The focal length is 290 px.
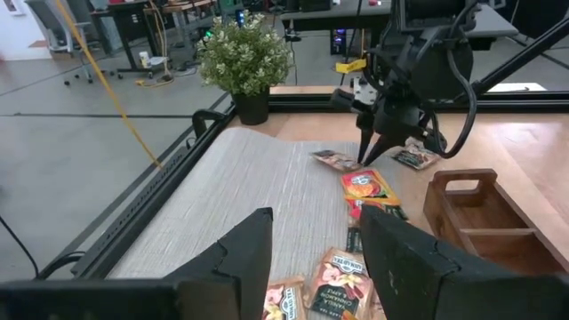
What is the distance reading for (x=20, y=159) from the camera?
245.0cm

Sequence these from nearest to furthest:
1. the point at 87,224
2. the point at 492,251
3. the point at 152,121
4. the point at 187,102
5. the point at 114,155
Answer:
the point at 492,251, the point at 87,224, the point at 114,155, the point at 152,121, the point at 187,102

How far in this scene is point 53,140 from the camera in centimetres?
271.7

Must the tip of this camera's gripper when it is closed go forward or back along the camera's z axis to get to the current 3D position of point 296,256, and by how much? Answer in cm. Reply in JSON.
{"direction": "forward", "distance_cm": 23.0}

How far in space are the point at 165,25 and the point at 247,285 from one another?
480.5cm

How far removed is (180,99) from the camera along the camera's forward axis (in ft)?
10.897

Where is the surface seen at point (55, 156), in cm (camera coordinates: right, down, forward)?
(-198.8, -5.5, 244.7)

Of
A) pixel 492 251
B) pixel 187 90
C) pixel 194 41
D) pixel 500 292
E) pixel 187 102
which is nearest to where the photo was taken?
pixel 500 292

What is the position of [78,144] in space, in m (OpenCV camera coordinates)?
(-1.903, -0.172, 2.605)

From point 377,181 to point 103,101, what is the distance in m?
3.966

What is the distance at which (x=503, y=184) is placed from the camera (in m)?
0.410

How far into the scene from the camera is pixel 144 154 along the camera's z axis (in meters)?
2.358

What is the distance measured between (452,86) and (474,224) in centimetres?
16.9

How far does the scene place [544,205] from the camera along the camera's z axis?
1.212 feet

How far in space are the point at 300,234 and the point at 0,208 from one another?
247.0 centimetres

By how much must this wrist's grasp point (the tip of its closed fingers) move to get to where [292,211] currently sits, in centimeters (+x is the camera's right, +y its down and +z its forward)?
(-0.2, 4.8, 29.6)

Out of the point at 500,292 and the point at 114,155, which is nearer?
the point at 500,292

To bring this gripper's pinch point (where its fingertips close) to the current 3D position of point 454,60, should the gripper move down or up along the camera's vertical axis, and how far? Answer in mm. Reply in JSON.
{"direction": "up", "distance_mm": 128}

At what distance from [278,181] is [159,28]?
4.205 metres

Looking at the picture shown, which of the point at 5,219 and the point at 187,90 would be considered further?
the point at 187,90

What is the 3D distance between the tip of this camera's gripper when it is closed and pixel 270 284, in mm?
228

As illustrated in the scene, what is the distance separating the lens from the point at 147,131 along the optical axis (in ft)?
8.904

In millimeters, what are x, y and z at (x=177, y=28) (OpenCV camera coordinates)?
(-1700, -2101, 4439)

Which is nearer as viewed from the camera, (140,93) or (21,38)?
(140,93)

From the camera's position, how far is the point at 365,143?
0.451 meters

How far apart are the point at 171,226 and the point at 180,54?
4.657 meters

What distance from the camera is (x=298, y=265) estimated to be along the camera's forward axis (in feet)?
1.083
